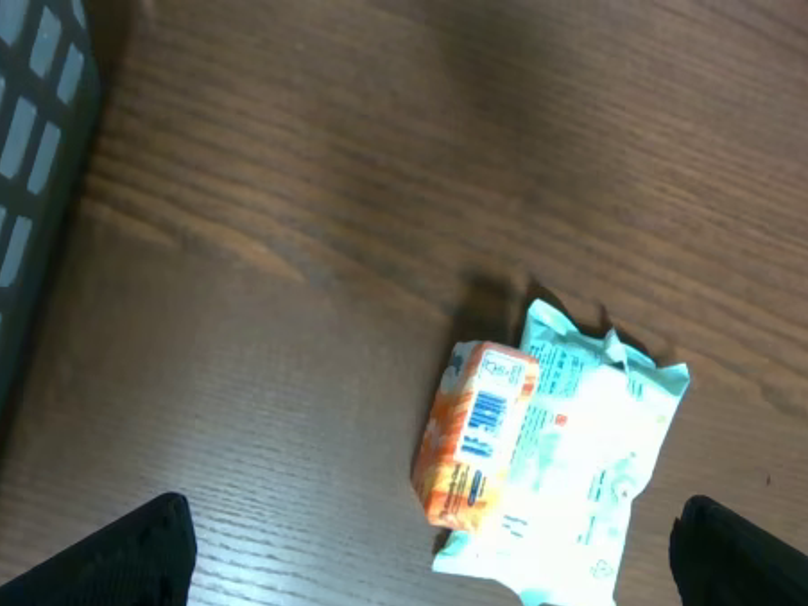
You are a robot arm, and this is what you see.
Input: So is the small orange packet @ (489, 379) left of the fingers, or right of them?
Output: Going by the photo, right.
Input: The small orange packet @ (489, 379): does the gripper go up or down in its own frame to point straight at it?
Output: Move the gripper down.
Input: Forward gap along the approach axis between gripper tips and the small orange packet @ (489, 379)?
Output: I'd say 5.0 in.
